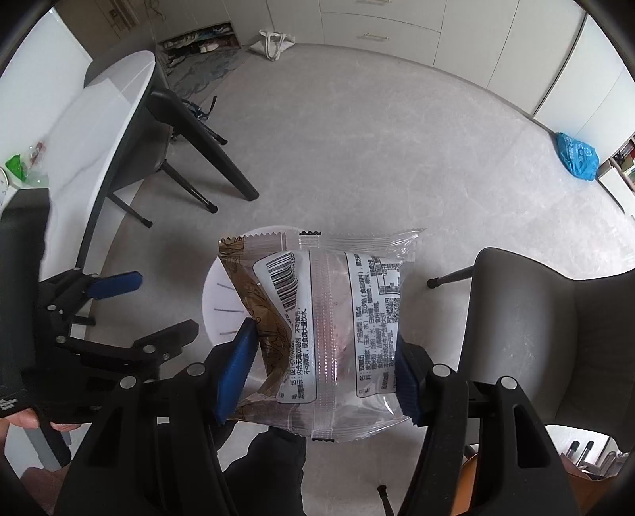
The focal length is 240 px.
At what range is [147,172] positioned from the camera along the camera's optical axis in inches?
25.22

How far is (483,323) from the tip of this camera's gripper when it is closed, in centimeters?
43.6

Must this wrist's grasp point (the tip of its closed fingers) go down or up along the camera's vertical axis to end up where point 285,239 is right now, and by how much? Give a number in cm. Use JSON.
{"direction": "up", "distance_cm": 4.7}

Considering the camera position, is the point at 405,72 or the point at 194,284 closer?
the point at 194,284

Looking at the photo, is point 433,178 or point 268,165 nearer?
point 433,178

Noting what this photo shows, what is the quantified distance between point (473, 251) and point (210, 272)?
950mm

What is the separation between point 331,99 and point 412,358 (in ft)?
4.62

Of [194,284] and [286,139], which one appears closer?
[194,284]

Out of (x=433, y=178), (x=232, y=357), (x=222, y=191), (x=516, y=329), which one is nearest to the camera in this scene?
(x=232, y=357)

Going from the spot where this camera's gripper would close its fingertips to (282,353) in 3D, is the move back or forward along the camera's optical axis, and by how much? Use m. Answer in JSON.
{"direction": "back", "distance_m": 0.027}

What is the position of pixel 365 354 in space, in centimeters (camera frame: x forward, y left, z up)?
(9.1, -1.9, -3.7)

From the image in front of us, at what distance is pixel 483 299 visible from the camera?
16.19 inches

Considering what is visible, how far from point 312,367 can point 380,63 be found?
1.82m

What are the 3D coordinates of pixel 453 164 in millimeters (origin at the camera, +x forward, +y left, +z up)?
(964, -644, 457)

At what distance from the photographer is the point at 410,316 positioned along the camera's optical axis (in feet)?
2.73

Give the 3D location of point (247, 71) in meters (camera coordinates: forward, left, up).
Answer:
(1.331, 0.506, 1.387)

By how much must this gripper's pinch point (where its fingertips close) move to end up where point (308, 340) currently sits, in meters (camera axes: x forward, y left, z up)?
(-0.038, 0.004, 0.006)

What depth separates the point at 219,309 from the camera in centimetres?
41.3

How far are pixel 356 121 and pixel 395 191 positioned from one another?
1.476 ft

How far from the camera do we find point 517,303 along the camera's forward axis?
0.39 m

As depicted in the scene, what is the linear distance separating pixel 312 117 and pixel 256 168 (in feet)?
1.33

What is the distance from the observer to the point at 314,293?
9.9 centimetres

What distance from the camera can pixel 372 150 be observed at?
102.4cm

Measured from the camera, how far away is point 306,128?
110.0 cm

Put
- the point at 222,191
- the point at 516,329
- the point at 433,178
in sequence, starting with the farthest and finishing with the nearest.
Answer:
1. the point at 222,191
2. the point at 433,178
3. the point at 516,329

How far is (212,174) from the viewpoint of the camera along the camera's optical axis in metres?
1.10

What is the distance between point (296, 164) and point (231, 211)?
358mm
